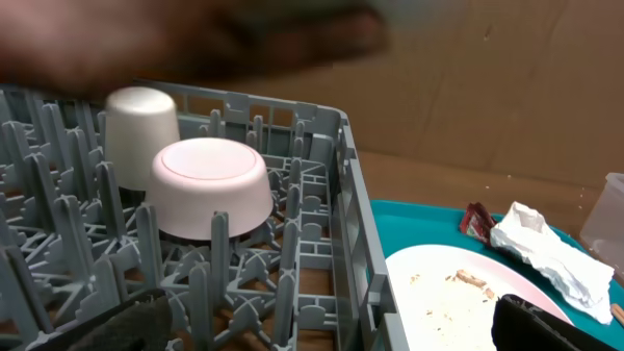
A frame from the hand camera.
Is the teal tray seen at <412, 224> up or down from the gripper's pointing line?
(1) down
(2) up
(1)
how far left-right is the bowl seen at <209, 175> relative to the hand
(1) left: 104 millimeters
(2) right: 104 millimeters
(1)
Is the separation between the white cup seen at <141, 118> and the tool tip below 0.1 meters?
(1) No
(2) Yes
(1)
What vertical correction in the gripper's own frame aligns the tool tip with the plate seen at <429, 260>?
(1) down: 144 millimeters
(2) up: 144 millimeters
(1)
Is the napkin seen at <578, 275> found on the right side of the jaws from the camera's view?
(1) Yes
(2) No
(1)
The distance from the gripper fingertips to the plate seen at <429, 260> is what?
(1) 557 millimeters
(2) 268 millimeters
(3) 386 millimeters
(2)
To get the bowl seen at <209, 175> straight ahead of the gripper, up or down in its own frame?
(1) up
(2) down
(2)
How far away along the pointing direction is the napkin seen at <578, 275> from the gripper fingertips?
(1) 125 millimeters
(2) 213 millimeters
(2)
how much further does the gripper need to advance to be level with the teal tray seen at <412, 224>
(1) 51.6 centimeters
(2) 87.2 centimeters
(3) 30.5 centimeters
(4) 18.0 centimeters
(3)
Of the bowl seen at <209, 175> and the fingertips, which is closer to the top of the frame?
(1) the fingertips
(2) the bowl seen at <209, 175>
(2)
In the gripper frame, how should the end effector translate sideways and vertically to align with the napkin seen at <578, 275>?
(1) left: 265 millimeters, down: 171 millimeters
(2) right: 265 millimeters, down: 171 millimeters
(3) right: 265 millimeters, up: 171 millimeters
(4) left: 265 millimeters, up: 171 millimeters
(2)
